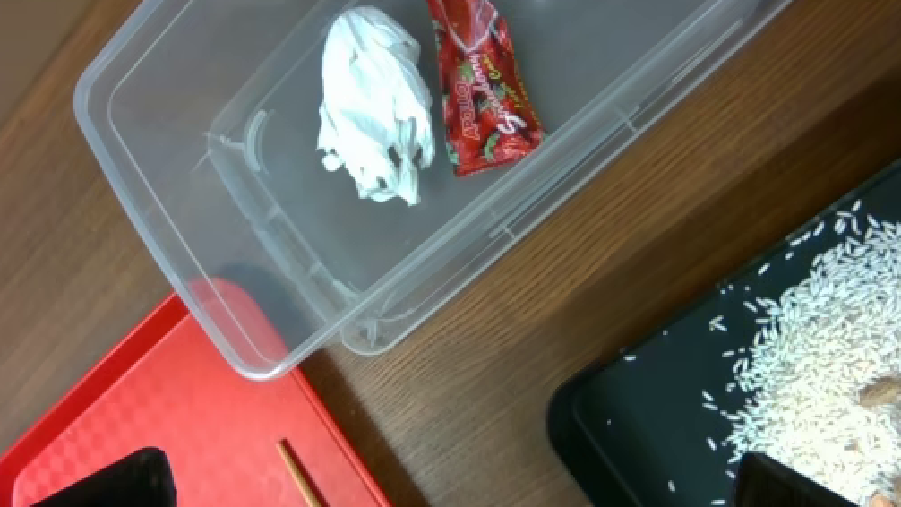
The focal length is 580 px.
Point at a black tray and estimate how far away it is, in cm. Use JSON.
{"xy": [629, 421], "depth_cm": 30.6}
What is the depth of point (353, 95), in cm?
31.7
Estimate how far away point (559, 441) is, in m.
0.308
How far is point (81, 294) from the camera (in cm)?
42.1
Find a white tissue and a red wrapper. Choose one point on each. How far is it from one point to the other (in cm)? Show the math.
White tissue: pixel (378, 99), depth ≈ 31.5 cm
Red wrapper: pixel (495, 133), depth ≈ 30.2 cm
Offset in the image plane ≈ 6.6 cm
Depth offset = 31.5 - 30.2 = 1.3 cm
Total distance = √(offset in the image plane² + depth offset²) = √(6.6² + 1.3²) = 6.7 cm
